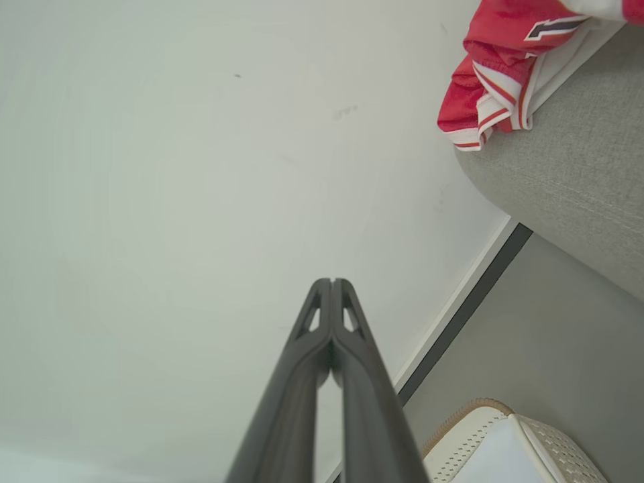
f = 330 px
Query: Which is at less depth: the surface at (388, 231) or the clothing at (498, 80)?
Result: The clothing at (498, 80)
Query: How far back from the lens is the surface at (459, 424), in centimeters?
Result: 46.7 centimeters
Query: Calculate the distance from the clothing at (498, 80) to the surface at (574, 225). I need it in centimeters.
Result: 11.9 centimeters
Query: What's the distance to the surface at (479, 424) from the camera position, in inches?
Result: 18.2 inches
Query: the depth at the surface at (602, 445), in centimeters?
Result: 39.3 centimeters
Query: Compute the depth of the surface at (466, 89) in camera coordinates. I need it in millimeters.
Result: 302 millimeters
